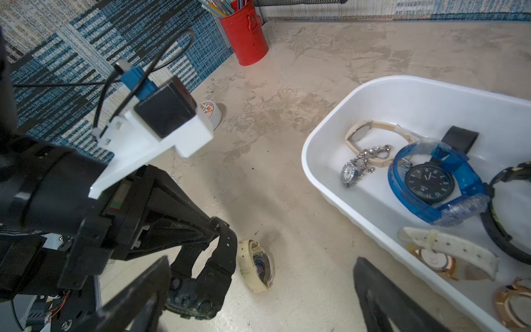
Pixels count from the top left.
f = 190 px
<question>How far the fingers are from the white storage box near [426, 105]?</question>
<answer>approx 0.25 meters</answer>
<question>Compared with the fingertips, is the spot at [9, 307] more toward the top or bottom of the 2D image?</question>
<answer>bottom</answer>
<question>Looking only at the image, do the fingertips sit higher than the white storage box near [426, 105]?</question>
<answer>no</answer>
